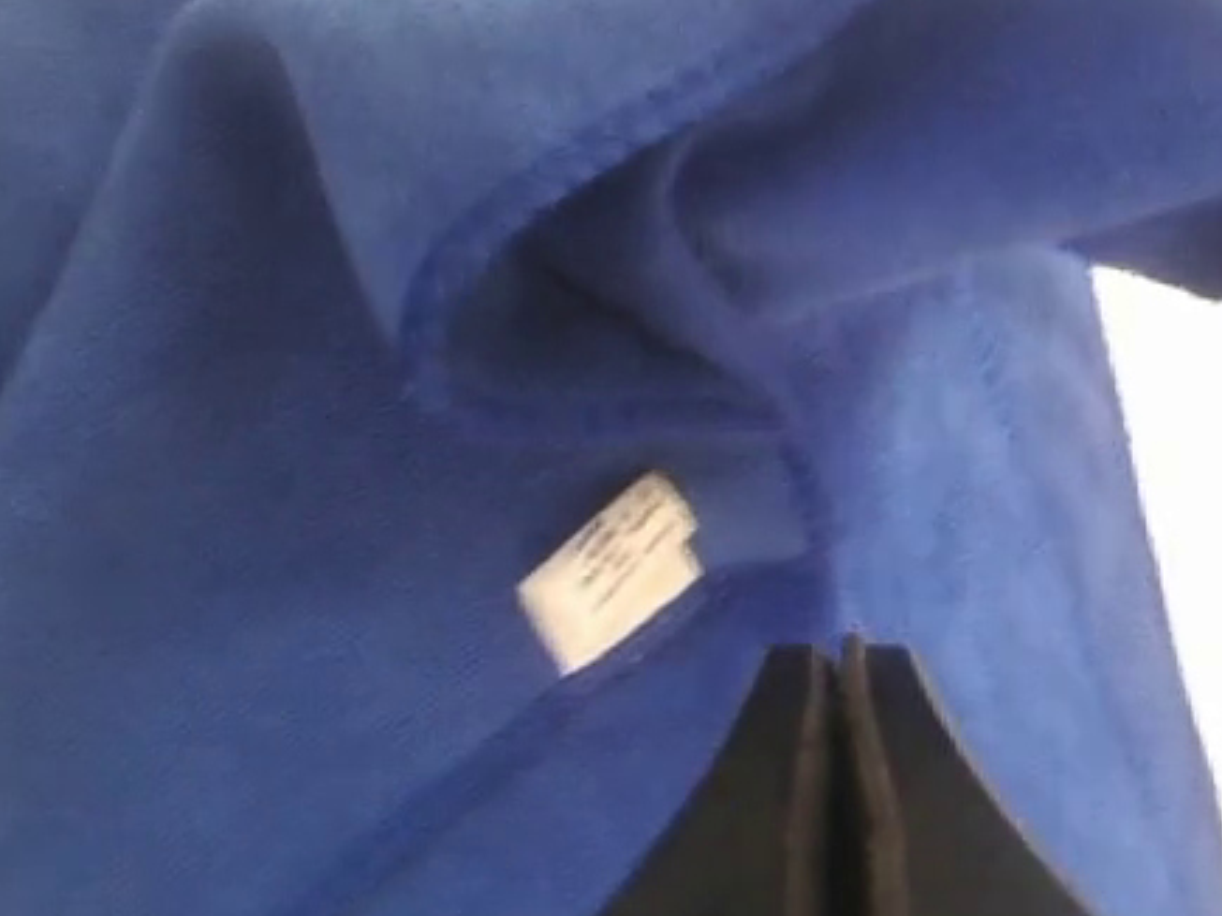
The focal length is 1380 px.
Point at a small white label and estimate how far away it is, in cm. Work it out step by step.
Location: (625, 566)
Edge pixels: (541, 633), (689, 512)
Apparent size = sqrt((689 - 541)**2 + (633 - 512)**2) = 191 px
True size ~ 2.9 cm
Distance from the camera = focal length * true size / apparent size = 1380 * 2.9 / 191 = 21.0 cm
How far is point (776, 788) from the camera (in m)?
0.090
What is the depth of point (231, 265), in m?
0.192
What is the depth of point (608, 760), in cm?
21.8
